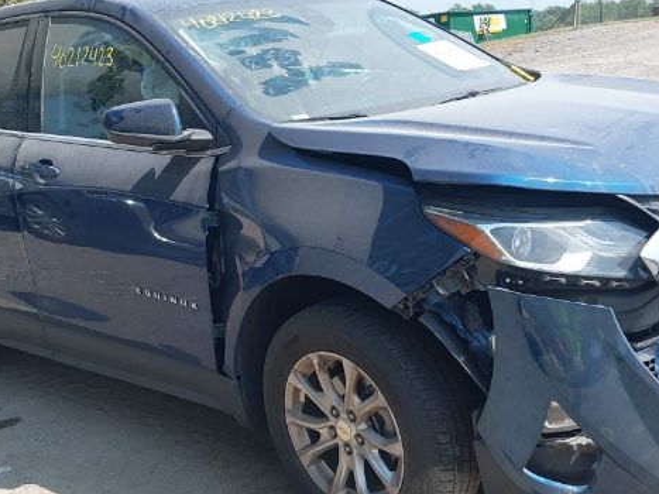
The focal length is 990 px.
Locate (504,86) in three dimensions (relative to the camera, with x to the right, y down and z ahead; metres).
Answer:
(0.75, -0.69, 4.25)

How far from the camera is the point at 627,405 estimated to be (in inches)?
108

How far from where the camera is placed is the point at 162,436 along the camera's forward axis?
179 inches

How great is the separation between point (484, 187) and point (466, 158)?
12cm

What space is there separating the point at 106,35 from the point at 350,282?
1.81 metres

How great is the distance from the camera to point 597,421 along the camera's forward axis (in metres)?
2.74

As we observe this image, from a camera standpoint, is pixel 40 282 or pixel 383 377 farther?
pixel 40 282

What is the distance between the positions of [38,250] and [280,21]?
4.82ft

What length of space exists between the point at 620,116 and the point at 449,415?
3.97ft

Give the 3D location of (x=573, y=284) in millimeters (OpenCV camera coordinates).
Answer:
(694, 106, 2796)

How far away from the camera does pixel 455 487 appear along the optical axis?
306cm

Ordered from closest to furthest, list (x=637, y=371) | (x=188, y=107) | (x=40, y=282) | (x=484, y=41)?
(x=637, y=371), (x=188, y=107), (x=40, y=282), (x=484, y=41)

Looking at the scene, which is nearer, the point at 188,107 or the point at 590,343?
the point at 590,343

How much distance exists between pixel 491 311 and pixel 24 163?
8.14ft

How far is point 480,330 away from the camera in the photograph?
9.60 feet

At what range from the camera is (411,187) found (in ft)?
9.99

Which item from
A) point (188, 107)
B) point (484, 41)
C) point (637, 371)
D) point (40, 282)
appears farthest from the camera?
point (484, 41)

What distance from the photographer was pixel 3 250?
4646mm

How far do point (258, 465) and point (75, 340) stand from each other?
1.01 meters

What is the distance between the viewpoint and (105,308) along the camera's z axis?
13.6 ft

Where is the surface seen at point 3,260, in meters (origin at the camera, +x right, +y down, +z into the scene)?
(-1.53, 0.06, 4.66)

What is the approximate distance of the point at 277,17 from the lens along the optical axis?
13.9ft

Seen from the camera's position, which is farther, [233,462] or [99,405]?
[99,405]
